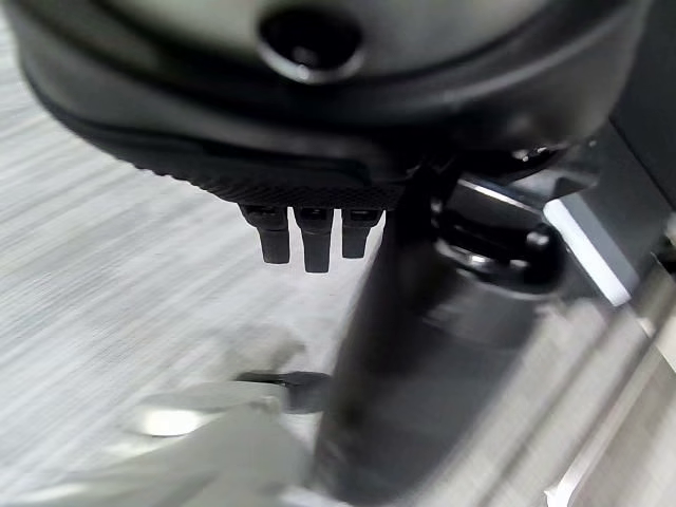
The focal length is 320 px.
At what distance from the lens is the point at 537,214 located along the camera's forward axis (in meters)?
0.06

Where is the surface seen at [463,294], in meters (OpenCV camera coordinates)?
(0.023, 0.006, 0.067)

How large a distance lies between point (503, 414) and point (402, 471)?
2.364 ft

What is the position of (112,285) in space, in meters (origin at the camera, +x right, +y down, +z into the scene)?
(-0.408, 0.033, 0.539)

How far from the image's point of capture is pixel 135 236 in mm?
564

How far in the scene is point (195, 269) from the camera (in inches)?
22.90

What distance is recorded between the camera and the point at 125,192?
0.57 meters

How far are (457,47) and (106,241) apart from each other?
671 mm

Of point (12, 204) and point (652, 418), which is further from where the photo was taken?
point (652, 418)

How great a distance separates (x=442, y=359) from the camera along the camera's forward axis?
0.248 feet

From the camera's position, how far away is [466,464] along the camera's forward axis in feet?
2.11

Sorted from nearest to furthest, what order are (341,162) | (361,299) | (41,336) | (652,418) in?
(341,162) < (361,299) < (41,336) < (652,418)

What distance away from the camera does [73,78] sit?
49 millimetres

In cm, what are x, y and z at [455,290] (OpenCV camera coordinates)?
(2.2, 0.5, 6.8)

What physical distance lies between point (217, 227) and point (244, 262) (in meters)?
0.08

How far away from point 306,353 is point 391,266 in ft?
1.85

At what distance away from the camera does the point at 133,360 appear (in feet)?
1.73

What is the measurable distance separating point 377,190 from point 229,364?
57.8cm

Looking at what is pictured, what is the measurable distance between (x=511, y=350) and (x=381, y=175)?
0.05 metres

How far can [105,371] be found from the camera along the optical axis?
0.51 metres

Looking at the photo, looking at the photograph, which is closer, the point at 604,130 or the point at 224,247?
the point at 224,247

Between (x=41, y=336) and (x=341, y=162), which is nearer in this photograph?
(x=341, y=162)

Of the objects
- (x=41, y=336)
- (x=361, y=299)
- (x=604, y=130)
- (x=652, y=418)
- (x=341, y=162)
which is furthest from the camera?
(x=652, y=418)
